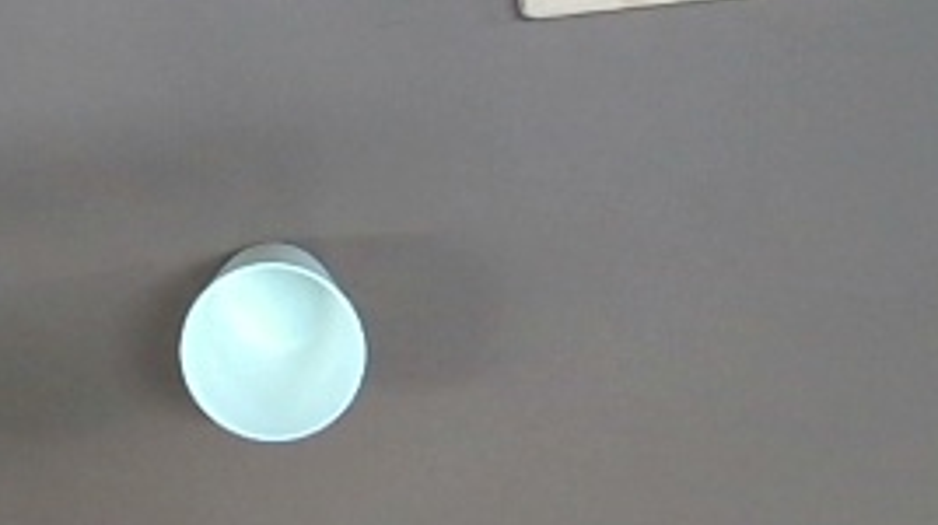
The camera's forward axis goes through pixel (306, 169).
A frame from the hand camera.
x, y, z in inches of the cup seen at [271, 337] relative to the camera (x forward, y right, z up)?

22.6, -0.6, -2.8

